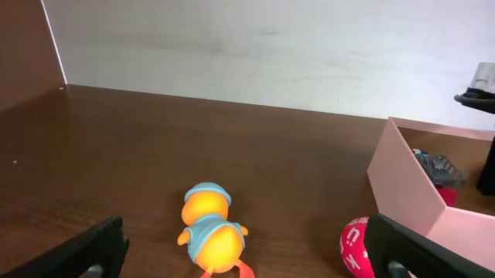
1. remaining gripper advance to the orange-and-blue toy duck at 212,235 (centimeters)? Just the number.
10.6
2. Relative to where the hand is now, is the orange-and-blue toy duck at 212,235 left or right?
left
